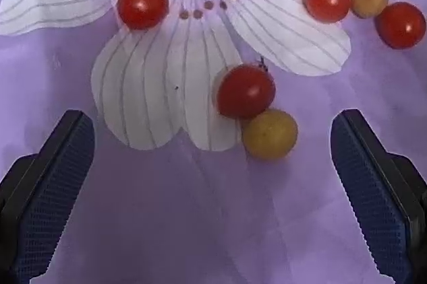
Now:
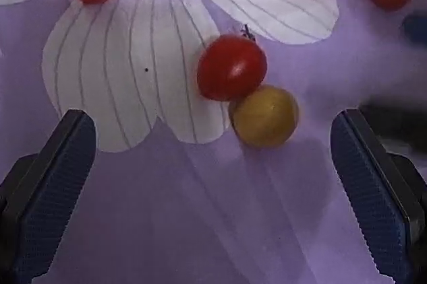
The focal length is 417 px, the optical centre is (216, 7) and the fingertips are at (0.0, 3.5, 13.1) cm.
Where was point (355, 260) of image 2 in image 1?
[330, 261]
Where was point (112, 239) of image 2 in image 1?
[130, 219]
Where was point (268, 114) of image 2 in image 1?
[272, 133]
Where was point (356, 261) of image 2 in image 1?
[331, 262]
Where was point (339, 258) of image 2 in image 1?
[316, 258]
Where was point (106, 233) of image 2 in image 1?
[126, 214]
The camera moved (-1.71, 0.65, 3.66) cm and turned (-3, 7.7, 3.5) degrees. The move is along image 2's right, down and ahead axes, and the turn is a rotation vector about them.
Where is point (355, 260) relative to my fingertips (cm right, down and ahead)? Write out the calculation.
In image 1: (330, 261)
Lens distortion: large, but it has little effect on this depth
Without the rotation = (330, 261) rotated by (3, -7.7, -3.5) degrees = (283, 220)
Parallax in x = 283 - 355 = -72 px
Pixels from centre = 283 - 216 = 67 px
Depth = (focal length * move right - pixels from centre * move ahead) / parallax = (417 * (-1.71) - 67 * 3.66) / (-72) = (-713.07 - 245.22) / (-72) = -958.29 / (-72) = 13.3 cm
Right of the camera ≈ 5.4 cm
Down from the camera ≈ 9.8 cm
From the fingertips = (right, down, depth) - fingertips = (5.4, 9.8, 13.3) - (0.0, 3.5, 13.1) = (5.4, 6.3, 0.2) cm
If I closed now, would that point be between the fingertips? no
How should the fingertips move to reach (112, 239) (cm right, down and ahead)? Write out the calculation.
In image 1: (130, 219)
Lens distortion: too large to triangulate
Estimated depth ≈ 11.7 cm
Right of the camera ≈ -3.4 cm
Down from the camera ≈ 7.5 cm
From the fingertips = (right, down, depth) - fingertips = (-3.4, 7.5, 11.7) - (0.0, 3.5, 13.1) = (-3.4, 4.0, -1.4) cm
If I closed now, would that point be between the fingertips? no
